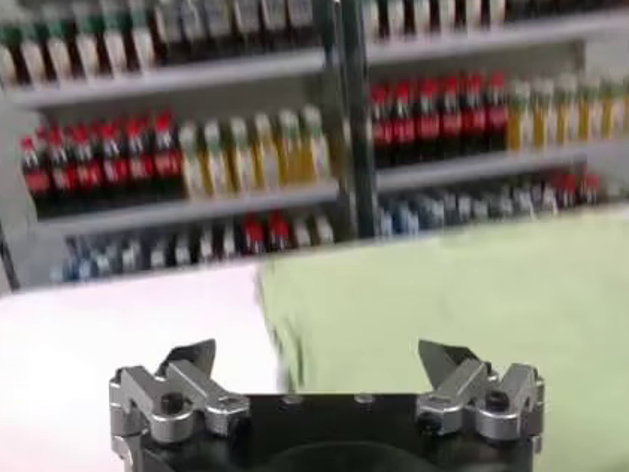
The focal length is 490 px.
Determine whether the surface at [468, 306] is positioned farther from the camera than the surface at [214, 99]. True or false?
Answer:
false
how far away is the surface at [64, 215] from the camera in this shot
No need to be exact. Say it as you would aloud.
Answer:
one hundred twenty-two centimetres
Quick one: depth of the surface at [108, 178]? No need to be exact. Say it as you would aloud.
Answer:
one hundred twenty-three centimetres
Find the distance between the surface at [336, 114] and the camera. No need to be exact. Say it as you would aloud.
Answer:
one hundred twenty-seven centimetres
